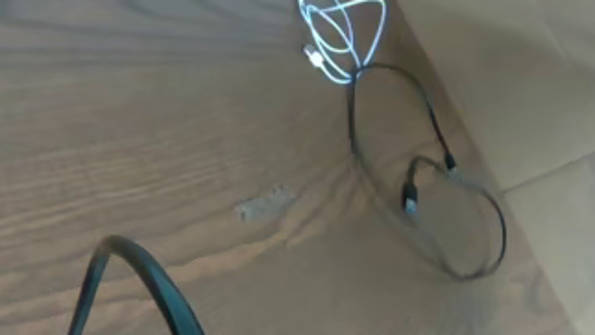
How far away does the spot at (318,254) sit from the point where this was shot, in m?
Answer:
0.570 metres
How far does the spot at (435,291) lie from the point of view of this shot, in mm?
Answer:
687 millimetres
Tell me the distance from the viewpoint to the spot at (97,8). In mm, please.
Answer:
499 millimetres
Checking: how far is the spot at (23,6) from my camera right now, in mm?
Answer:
444 millimetres
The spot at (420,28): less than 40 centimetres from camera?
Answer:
No
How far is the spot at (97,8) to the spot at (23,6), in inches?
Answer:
2.7 inches
